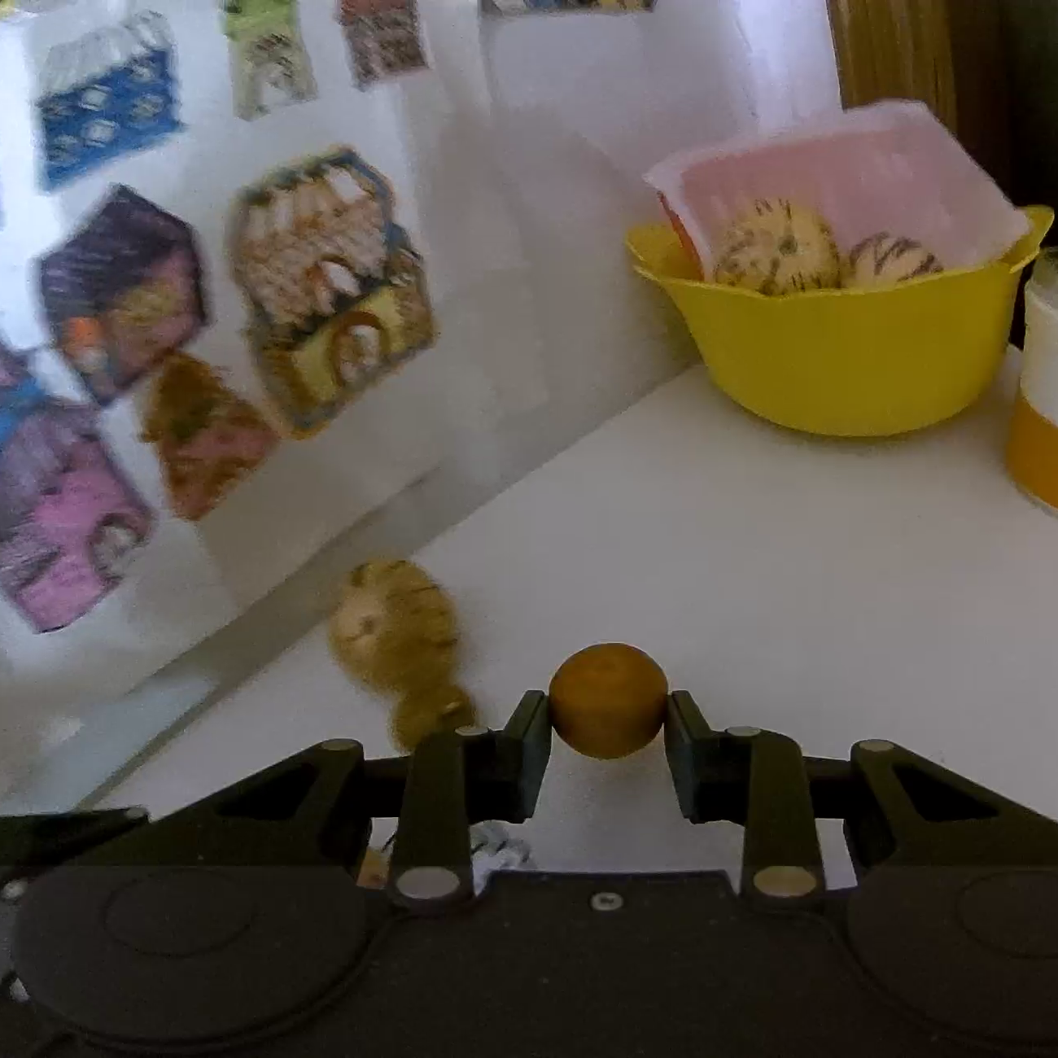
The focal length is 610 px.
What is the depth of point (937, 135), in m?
0.216
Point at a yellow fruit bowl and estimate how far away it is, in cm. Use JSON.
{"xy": [896, 358], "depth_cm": 21.7}
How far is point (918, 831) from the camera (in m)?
0.062
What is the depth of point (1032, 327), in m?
0.193
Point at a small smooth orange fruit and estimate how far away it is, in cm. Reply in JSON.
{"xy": [607, 696], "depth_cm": 13.5}
